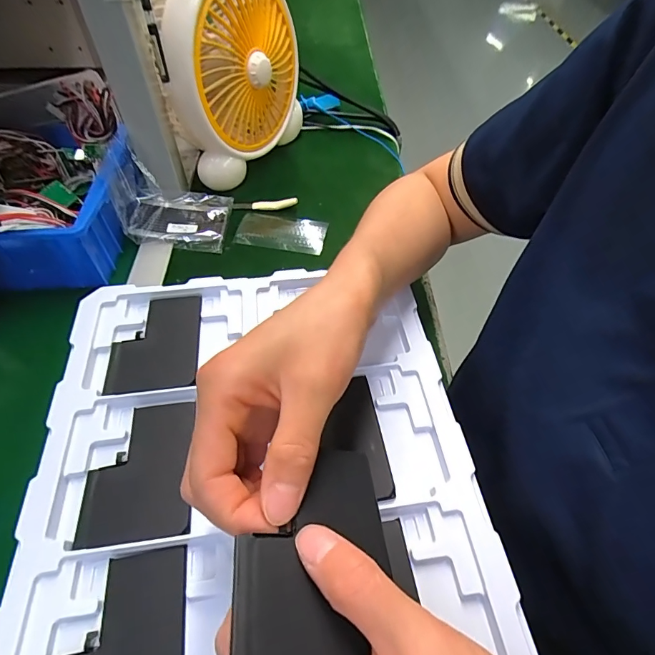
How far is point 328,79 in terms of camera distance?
2.790 feet

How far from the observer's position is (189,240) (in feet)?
1.613

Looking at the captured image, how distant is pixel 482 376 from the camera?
0.317m

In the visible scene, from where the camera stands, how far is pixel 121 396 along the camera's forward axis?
0.977ft

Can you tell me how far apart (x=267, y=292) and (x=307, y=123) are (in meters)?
0.417

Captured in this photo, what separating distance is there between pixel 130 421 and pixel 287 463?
17.5cm

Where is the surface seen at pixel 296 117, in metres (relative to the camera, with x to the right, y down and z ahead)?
(-0.048, -0.321, 0.633)

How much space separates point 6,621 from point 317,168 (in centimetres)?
57.1

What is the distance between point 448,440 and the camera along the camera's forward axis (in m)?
0.283

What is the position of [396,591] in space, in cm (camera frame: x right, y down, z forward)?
(2.4, 9.3, 14.5)

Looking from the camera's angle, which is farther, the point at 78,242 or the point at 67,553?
the point at 78,242

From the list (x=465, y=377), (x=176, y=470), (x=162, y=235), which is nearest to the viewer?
(x=176, y=470)

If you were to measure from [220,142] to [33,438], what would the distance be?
0.387 meters

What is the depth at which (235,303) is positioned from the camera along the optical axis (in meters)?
0.363

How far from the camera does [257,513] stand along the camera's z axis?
170mm

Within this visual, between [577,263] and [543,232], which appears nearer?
[577,263]

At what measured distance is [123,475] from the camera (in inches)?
10.69

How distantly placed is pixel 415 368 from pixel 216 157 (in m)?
0.384

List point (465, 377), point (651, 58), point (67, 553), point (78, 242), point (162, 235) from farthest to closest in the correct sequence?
point (162, 235) → point (78, 242) → point (465, 377) → point (67, 553) → point (651, 58)

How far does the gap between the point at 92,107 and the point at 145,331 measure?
0.305m

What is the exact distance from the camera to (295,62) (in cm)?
57.4

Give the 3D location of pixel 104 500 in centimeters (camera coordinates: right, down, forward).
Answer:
(-14.1, 10.9, 26.1)

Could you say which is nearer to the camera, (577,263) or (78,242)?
(577,263)
